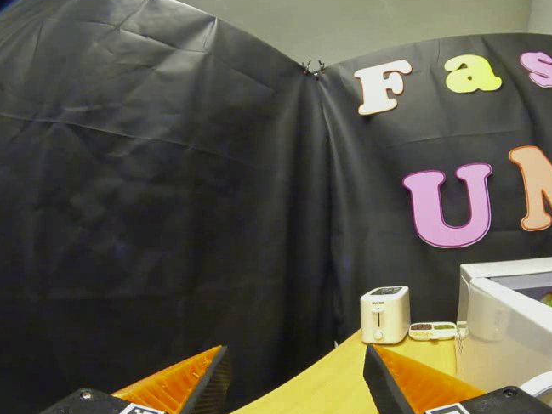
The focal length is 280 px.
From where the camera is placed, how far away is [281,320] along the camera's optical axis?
2.335 ft

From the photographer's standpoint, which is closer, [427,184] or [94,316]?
[94,316]

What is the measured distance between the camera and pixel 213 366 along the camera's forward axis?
0.109 metres

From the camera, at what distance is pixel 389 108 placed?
0.969 meters

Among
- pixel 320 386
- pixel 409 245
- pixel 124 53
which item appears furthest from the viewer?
pixel 409 245

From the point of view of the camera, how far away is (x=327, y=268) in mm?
938

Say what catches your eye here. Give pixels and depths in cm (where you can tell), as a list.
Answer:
- microwave oven (544, 276)
- white toaster (384, 314): 62.6 cm

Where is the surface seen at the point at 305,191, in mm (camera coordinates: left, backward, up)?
(-101, -925, 60)

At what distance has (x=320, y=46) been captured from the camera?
130.0 centimetres

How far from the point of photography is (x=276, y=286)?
2.387 ft

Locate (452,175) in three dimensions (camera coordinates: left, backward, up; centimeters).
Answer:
(-58.0, -76.5, 13.3)

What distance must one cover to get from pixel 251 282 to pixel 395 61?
1.197 metres

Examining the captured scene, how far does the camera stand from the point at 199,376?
9.8 centimetres

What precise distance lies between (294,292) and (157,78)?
2.600 feet

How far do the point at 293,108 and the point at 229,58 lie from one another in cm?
33.6

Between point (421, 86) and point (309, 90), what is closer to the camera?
point (421, 86)

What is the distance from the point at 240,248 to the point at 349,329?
22.81 inches

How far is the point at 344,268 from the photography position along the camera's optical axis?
937mm
